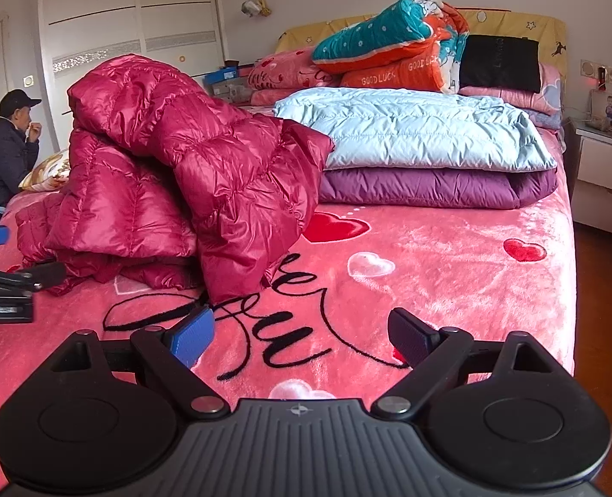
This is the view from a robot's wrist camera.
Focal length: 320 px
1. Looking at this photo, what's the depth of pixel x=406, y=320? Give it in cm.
11.0 cm
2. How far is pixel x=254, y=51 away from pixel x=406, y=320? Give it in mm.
2622 mm
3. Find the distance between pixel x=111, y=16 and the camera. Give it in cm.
152.7 cm
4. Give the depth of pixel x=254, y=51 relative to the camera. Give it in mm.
2155 mm
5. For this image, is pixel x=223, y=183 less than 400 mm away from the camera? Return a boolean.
True
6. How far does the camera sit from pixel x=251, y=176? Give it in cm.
28.8 cm
